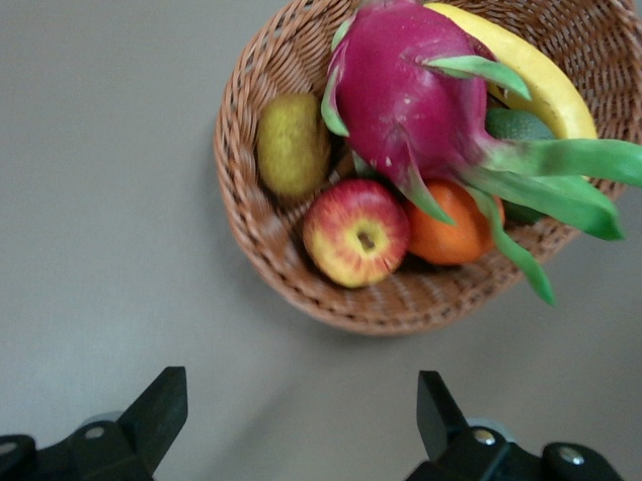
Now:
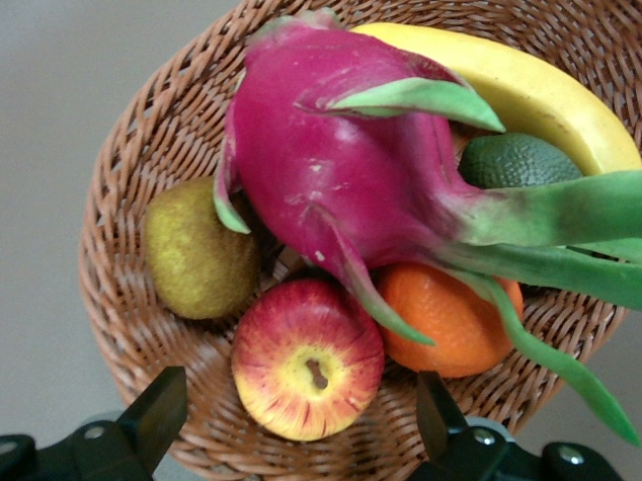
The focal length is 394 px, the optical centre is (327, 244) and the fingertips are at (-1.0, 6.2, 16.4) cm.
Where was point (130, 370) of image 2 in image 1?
[242, 214]
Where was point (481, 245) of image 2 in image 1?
[495, 171]
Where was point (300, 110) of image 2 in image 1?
[403, 61]
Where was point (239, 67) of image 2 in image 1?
[340, 16]
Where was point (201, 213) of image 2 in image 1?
[308, 117]
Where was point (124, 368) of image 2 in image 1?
[238, 212]
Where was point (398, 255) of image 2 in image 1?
[436, 173]
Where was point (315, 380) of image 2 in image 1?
[364, 245]
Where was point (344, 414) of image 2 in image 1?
[380, 270]
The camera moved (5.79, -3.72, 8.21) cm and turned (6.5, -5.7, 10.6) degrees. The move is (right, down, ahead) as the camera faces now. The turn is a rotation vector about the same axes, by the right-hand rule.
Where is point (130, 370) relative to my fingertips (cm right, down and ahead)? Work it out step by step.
Match in image 1: (242, 214)
Lens distortion: small
Without the rotation = (242, 214) rotated by (-6.5, 5.7, -10.6) degrees = (282, 271)
Disparity in x = 282 - 130 = 152 px
Pixels from centre = 282 - 327 = -45 px
Depth = (focal length * move right - pixels from centre * move ahead) / disparity = (394 * 5.79 - (-45) * 8.21) / 152 = (2281.26 - (-369.45)) / 152 = 2650.71 / 152 = 17.4 cm
Right of the camera = (x - centre x) * depth / focal length = (130 - 327) * 17.4 / 394 = -8.7 cm
Down from the camera = (y - centre y) * depth / focal length = (370 - 244) * 17.4 / 394 = 5.6 cm
From the fingertips = (right, down, depth) - fingertips = (-8.7, 5.6, 17.4) - (-1.0, 6.2, 16.4) = (-7.7, -0.6, 1.0) cm
Between the fingers? no
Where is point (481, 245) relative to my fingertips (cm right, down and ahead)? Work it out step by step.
Match in image 1: (495, 171)
Lens distortion: small
Without the rotation = (495, 171) rotated by (-6.5, 5.7, -10.6) degrees = (527, 180)
Disparity in y = 180 - 245 = -65 px
Pixels from centre = 180 - 244 = -64 px
Depth = (focal length * move down - pixels from centre * move ahead) / disparity = (394 * (-3.72) - (-64) * 8.21) / (-65) = (-1465.68 - (-525.44)) / (-65) = -940.24 / (-65) = 14.5 cm
Right of the camera = (x - centre x) * depth / focal length = (481 - 327) * 14.5 / 394 = 5.7 cm
Down from the camera = (y - centre y) * depth / focal length = (245 - 244) * 14.5 / 394 = 0.0 cm
From the fingertips = (right, down, depth) - fingertips = (5.7, 0.0, 14.5) - (-1.0, 6.2, 16.4) = (6.7, -6.2, -1.9) cm
Between the fingers? no
